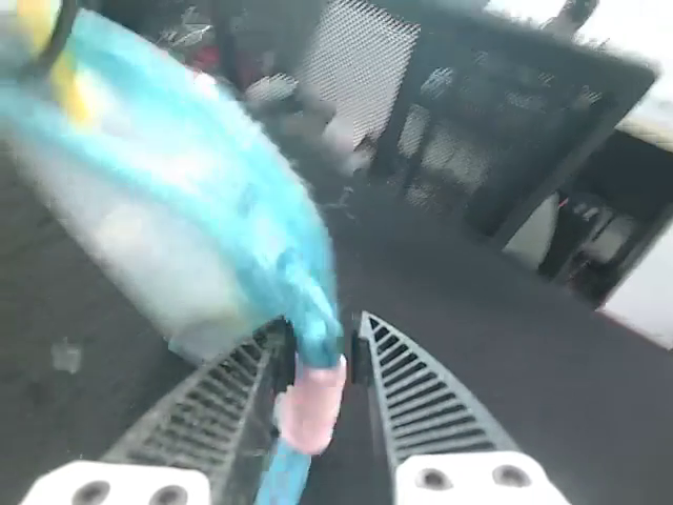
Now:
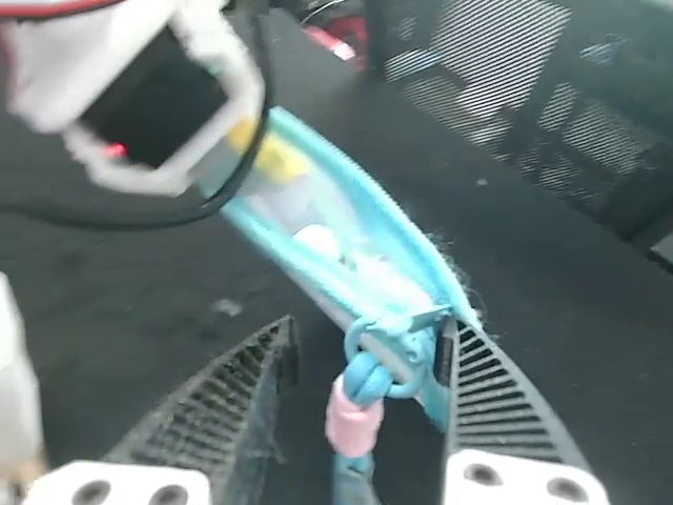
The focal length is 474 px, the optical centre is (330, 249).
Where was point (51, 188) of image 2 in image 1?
out of view
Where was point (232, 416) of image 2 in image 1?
on the gripper
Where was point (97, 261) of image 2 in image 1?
out of view
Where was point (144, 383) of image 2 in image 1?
out of view
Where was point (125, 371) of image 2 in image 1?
out of view
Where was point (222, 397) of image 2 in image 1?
on the gripper
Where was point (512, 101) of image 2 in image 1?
[373, 129]
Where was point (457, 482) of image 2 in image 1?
on the gripper
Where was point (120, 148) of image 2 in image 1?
out of view
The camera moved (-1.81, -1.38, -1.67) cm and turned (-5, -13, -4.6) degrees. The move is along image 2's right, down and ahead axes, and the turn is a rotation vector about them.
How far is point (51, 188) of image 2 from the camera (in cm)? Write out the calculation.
Match in image 1: out of view, so can't triangulate
Depth by eye ≈ 37.2 cm
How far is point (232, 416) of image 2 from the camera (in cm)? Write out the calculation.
Match in image 1: it moves with the camera, so can't triangulate
Depth by eye ≈ 9.5 cm
